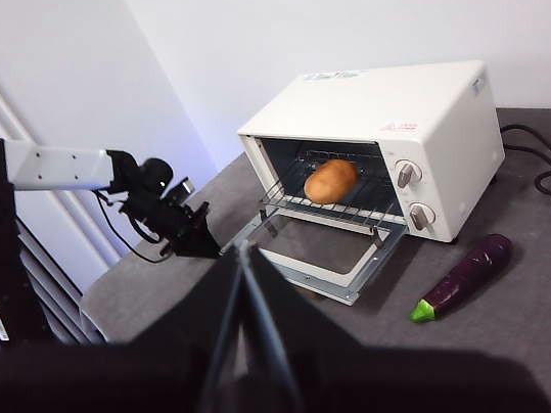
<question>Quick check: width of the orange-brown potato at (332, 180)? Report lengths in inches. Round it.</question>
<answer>2 inches</answer>
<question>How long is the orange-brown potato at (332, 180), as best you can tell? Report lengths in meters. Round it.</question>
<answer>0.09 meters</answer>
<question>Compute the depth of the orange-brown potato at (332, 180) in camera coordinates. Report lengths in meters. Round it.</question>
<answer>0.71 meters</answer>
